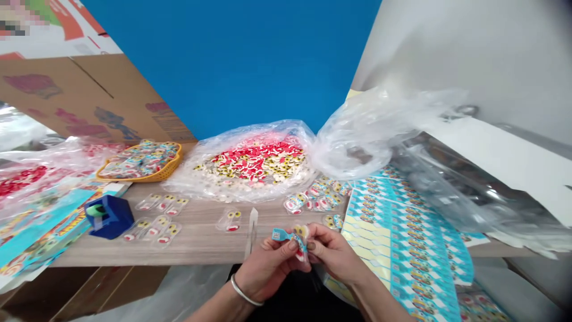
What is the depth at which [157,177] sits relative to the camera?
489 mm

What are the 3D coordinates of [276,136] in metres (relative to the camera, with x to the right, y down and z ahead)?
(-0.019, -0.123, 0.538)

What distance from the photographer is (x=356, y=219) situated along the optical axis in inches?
15.45

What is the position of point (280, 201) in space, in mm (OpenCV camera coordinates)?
(-3, 175, 450)

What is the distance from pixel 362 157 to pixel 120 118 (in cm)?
102.5

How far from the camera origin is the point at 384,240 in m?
0.356

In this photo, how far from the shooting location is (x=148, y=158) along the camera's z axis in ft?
1.585

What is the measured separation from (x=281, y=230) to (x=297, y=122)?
16.40 inches

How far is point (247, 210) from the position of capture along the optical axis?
0.435 m

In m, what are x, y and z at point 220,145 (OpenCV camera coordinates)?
(-0.252, -0.084, 0.570)

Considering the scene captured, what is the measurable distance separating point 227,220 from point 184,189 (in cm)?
21.1

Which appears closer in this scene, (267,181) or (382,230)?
(382,230)

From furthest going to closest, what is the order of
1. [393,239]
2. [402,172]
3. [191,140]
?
[191,140] → [402,172] → [393,239]

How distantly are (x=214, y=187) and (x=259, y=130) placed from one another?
31.6 centimetres

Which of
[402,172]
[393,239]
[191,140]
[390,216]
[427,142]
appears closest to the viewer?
[393,239]

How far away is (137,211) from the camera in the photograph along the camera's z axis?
0.452 meters

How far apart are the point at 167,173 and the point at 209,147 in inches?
7.53

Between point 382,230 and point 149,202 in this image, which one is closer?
point 382,230

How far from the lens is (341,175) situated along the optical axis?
1.480 ft

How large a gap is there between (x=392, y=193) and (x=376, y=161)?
14.9 cm

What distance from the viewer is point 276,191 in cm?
45.7

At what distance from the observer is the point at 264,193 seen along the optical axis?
455 mm

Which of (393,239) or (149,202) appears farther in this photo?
(149,202)
